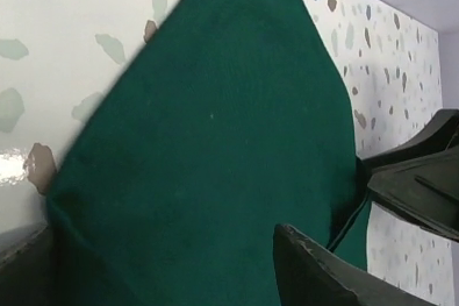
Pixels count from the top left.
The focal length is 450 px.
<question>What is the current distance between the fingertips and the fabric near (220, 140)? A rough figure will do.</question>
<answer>roughly 9 cm</answer>
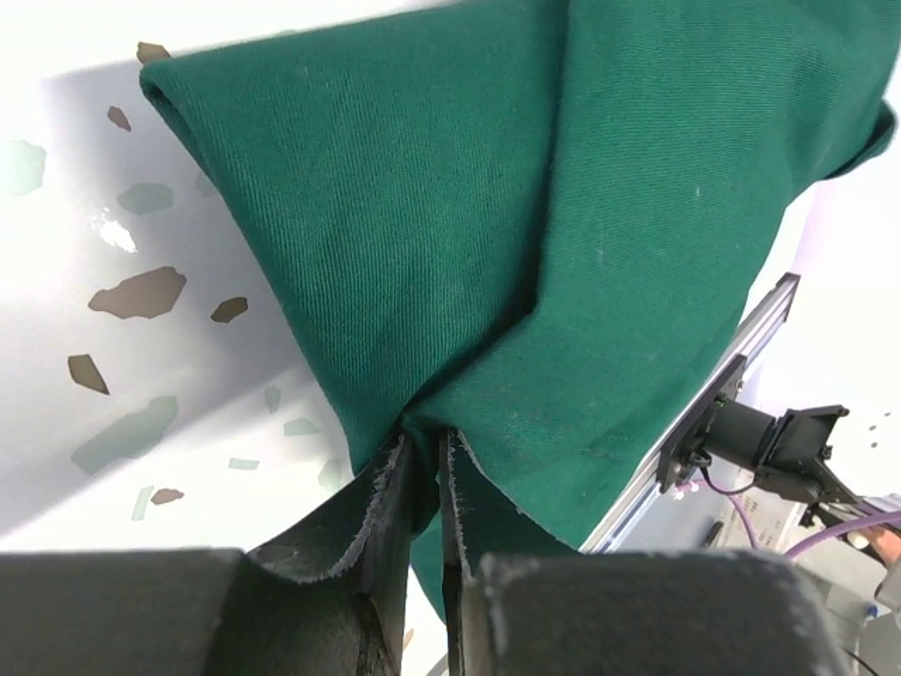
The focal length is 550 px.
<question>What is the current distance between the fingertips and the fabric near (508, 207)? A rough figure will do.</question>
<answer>roughly 7 cm</answer>
